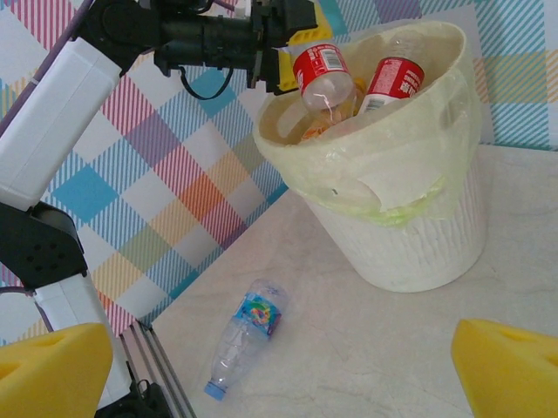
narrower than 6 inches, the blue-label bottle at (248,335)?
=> Yep
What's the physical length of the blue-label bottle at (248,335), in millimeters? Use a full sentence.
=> The actual length of the blue-label bottle at (248,335) is close to 193 millimeters.
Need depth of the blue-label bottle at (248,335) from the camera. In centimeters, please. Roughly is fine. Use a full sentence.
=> From the viewpoint of this photo, the blue-label bottle at (248,335) is 54 centimeters away.
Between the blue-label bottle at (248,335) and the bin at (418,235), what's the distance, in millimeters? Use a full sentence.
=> In the real scene, the blue-label bottle at (248,335) and the bin at (418,235) are separated by 302 millimeters, point to point.
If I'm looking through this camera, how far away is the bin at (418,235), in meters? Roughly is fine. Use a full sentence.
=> The camera is separated from the bin at (418,235) by 0.41 meters.
